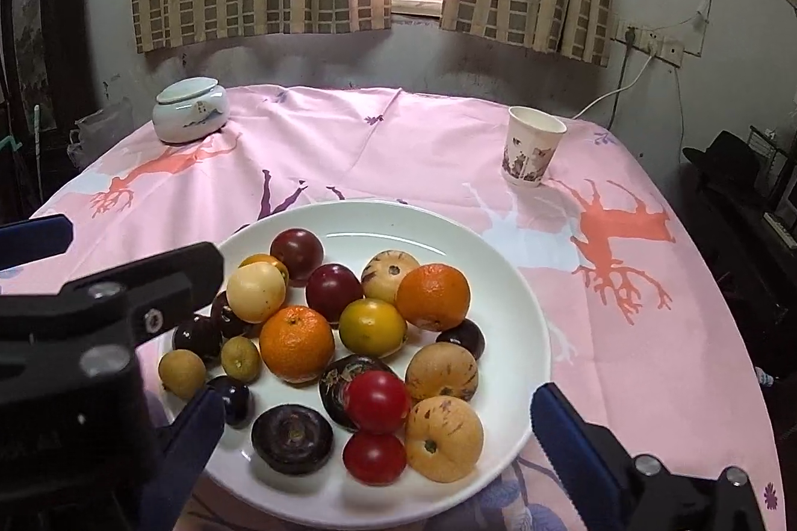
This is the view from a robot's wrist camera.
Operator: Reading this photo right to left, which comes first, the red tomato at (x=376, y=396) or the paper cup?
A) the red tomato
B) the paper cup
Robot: B
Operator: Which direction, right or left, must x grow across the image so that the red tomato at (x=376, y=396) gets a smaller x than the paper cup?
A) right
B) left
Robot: A
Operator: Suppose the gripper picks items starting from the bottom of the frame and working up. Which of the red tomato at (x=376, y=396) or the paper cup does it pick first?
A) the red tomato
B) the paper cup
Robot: A
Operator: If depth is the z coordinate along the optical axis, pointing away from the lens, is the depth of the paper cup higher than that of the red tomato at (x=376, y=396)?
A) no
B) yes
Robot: B
